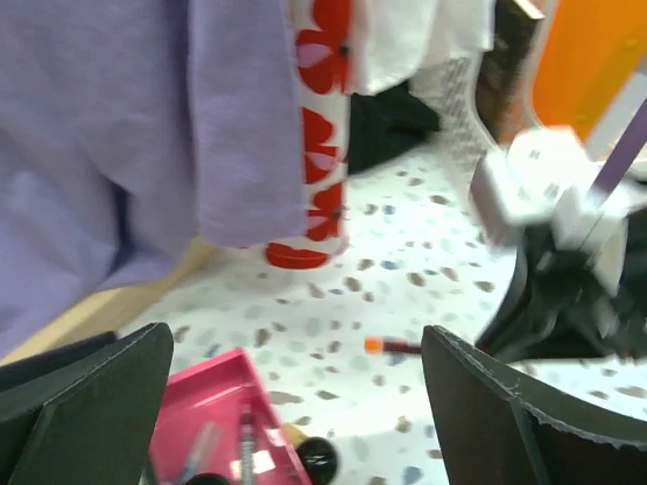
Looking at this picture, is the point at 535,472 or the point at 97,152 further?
the point at 97,152

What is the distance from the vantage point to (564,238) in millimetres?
175

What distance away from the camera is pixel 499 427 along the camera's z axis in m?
0.09

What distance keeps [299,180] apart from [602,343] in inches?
7.37

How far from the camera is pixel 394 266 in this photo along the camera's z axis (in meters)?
0.49

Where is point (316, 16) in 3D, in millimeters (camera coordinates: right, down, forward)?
(-4, -112, 229)

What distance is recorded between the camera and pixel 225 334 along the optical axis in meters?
0.41

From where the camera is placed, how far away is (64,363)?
0.20 m

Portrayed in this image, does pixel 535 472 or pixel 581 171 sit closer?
pixel 535 472

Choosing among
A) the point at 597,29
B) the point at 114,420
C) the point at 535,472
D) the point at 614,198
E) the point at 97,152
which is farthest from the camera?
the point at 597,29

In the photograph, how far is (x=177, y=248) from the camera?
1.145 feet

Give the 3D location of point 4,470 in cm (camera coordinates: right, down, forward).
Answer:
(-4.8, 3.4, 6.6)

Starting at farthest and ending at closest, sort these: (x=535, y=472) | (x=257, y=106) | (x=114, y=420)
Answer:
(x=257, y=106) → (x=114, y=420) → (x=535, y=472)

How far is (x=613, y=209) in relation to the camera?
0.17m

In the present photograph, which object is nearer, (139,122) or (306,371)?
(139,122)

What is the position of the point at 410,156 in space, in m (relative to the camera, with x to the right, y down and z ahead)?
(0.116, -0.113, 0.609)

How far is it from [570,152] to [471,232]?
0.36 m

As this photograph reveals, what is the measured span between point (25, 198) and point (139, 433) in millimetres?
287

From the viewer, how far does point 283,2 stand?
0.17m

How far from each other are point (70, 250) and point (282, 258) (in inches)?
6.48

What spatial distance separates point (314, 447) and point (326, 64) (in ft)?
0.72

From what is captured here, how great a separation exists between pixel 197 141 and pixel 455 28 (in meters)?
0.16

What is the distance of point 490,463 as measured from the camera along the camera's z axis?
9.0 centimetres
